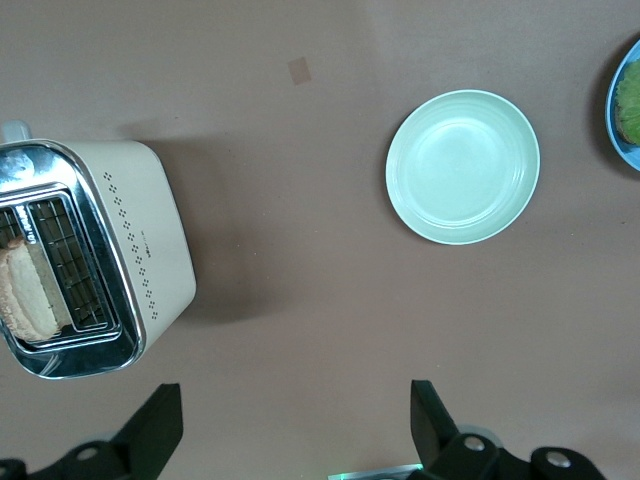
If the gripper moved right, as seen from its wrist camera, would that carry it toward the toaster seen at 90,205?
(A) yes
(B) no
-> B
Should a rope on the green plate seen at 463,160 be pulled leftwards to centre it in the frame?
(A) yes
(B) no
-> A
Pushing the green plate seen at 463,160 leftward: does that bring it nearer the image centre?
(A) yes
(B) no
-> A
